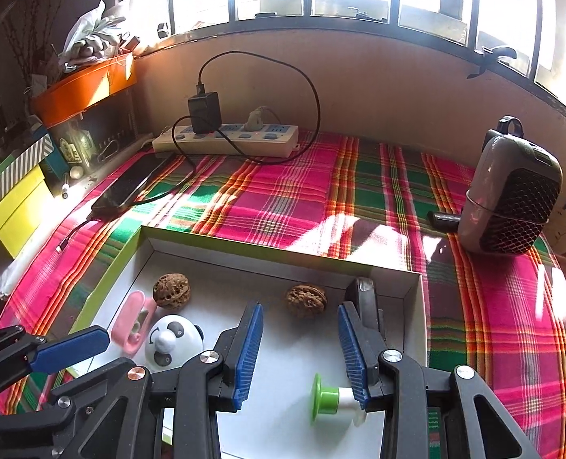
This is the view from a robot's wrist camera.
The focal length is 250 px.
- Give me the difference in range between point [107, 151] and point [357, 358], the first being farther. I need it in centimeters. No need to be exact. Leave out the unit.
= 35
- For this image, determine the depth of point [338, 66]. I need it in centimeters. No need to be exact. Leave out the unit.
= 34
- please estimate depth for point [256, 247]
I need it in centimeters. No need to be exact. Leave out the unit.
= 18
